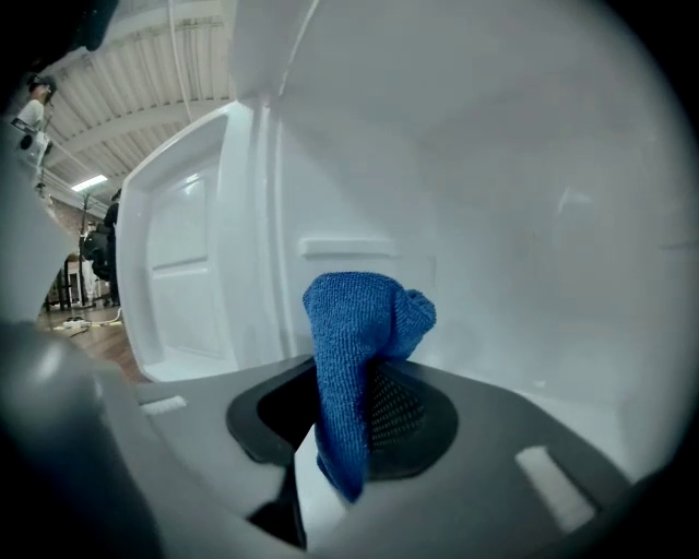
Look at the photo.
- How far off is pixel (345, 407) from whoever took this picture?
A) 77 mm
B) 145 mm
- A
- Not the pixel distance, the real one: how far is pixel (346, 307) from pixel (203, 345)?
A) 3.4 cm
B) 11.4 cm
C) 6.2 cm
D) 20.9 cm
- D
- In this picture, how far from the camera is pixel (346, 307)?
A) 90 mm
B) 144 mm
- A
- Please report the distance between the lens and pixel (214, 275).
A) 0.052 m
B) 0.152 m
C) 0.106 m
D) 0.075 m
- B
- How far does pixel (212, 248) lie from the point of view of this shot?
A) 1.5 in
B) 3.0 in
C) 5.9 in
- C
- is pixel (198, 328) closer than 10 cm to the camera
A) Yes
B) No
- B
